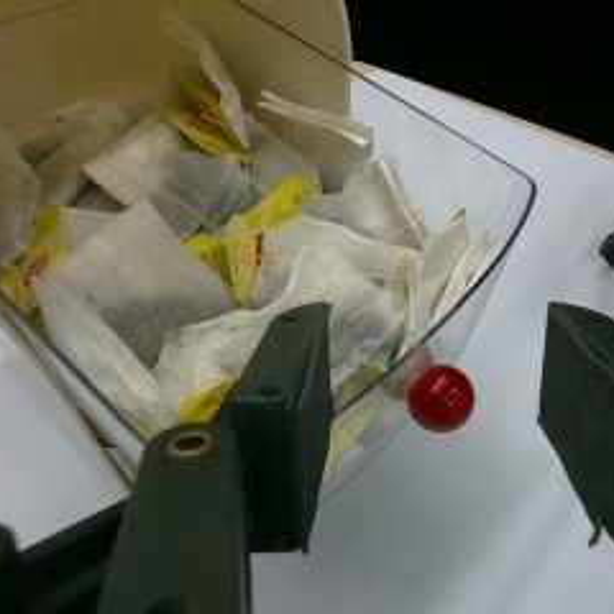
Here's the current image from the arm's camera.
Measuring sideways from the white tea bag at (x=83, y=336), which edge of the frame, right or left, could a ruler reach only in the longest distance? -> right
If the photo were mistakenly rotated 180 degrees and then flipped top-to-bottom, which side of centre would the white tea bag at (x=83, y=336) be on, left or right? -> right
